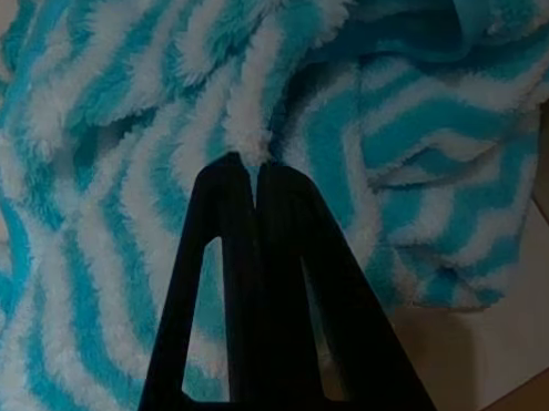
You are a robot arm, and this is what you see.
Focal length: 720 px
* **distance the surface at (206, 34) to the surface at (326, 64) (meters):** 0.04
* **the surface at (450, 93) camera distance (meters):** 0.19
* **estimated 3D distance, the surface at (545, 143) to the surface at (31, 170) (meters):** 0.19
* **camera depth of the surface at (326, 64) (meters):** 0.19
